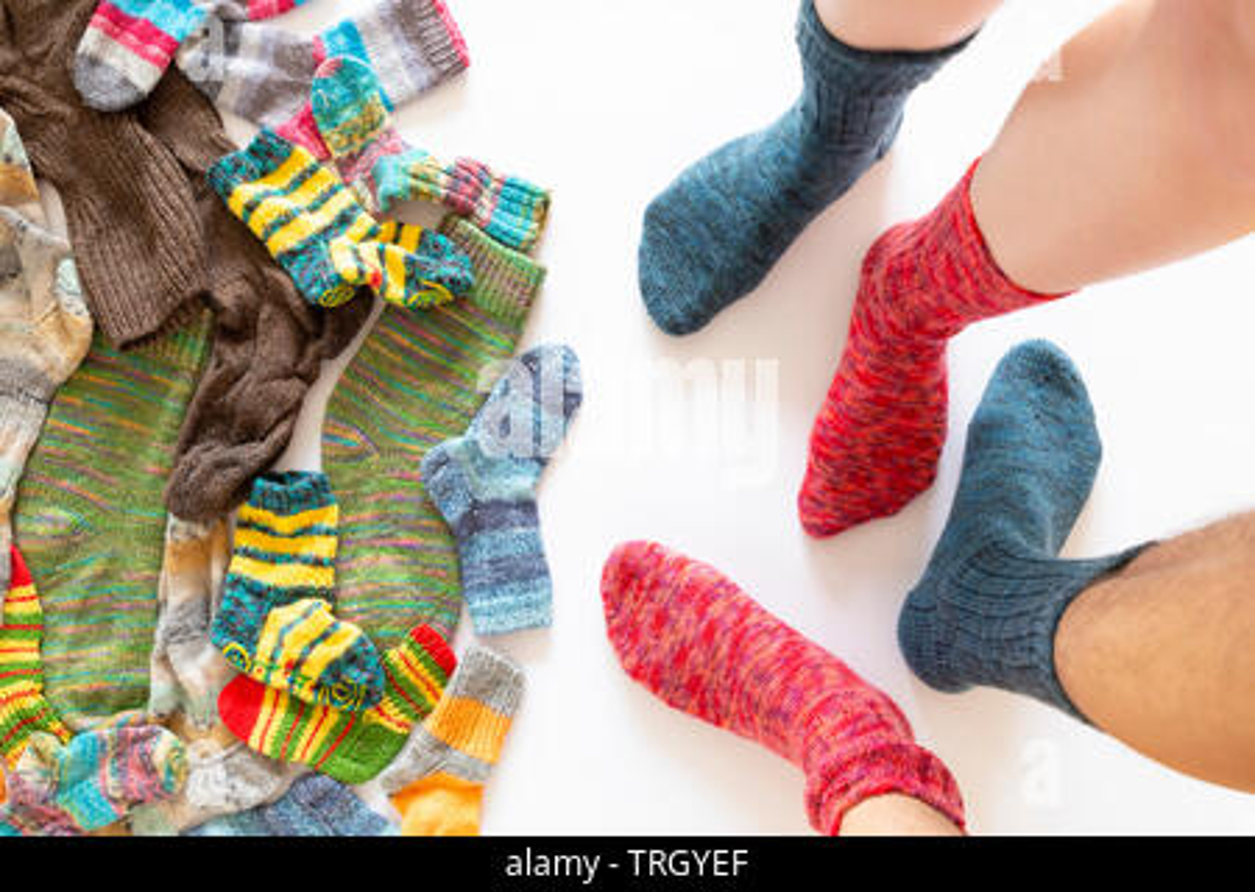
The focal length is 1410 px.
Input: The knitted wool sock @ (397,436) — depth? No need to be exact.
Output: 980 mm
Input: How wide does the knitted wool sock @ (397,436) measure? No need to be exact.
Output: 94 mm
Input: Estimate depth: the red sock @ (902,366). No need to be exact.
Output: 884 mm
